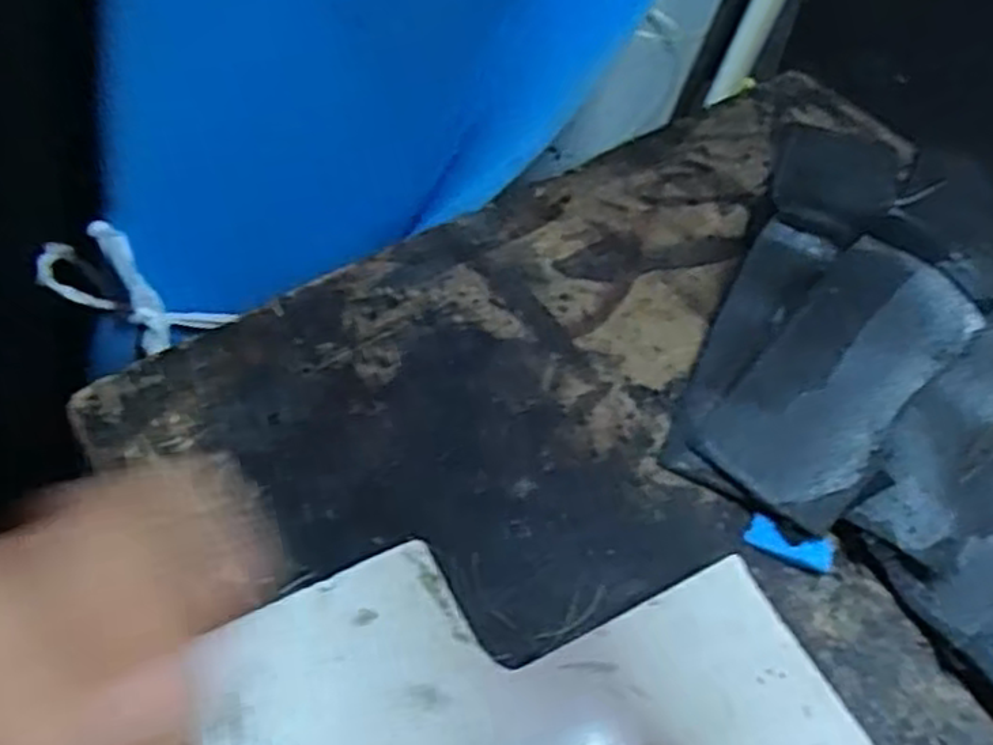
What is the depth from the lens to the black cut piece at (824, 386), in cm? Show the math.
Opposite edges: (935, 269), (750, 494)
Physical span across the line of sight: about 16.4 cm
Span in the image = sqrt((935 - 750)^2 + (494 - 269)^2) = 291 px
Focal length: about 890 px
Distance from the camera = focal length * physical span / span in the image = 890 * 16.4 / 291 = 50.2 cm
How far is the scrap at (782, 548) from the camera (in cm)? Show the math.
Opposite edges: (744, 531), (834, 560)
Physical span across the line of sight: about 5.0 cm
Span in the image = sqrt((834 - 744)^2 + (560 - 531)^2) = 95 px
Distance from the camera = focal length * physical span / span in the image = 890 * 5.0 / 95 = 46.8 cm
